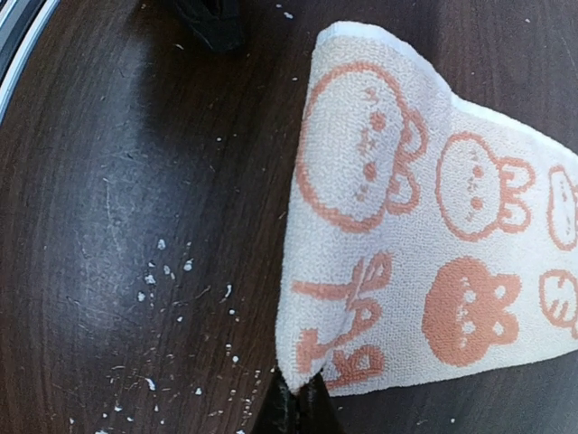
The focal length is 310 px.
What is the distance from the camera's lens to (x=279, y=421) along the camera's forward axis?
0.199 feet

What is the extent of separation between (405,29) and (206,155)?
12.0cm

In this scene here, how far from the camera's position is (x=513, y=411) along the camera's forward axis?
143 millimetres

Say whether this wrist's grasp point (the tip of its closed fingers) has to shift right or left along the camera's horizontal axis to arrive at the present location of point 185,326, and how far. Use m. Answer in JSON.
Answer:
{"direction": "left", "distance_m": 0.045}

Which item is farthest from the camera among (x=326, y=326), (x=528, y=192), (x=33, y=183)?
(x=528, y=192)

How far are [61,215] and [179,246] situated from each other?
0.183ft

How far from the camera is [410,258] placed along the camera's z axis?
4.58 inches

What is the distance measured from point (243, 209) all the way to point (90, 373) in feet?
0.338

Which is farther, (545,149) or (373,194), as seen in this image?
(545,149)

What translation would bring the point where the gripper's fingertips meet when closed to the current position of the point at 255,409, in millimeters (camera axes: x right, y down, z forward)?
(-18, 31, 23)

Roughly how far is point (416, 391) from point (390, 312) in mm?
57

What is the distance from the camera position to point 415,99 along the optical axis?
101 mm

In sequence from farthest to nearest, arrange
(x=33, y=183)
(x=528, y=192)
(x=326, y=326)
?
(x=528, y=192) → (x=33, y=183) → (x=326, y=326)

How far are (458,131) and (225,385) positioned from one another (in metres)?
0.153

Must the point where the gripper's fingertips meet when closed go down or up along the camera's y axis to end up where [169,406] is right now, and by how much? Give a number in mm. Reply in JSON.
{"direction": "down", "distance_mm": 30}

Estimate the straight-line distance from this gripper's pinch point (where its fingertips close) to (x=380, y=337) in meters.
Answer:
0.040

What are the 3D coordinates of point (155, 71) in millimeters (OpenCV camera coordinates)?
(-59, -61, 112)

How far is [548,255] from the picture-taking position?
13.4cm

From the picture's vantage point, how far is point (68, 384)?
0.101m

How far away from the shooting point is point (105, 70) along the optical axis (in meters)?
0.108

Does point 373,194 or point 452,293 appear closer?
point 373,194

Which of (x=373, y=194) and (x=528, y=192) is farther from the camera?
(x=528, y=192)

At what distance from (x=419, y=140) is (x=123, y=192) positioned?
11.9 cm

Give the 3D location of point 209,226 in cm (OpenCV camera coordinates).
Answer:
(-3.2, 0.4, 11.5)

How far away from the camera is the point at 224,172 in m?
0.117

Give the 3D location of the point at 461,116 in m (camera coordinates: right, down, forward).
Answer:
(0.080, -0.047, 0.127)

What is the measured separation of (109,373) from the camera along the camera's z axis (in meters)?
0.105
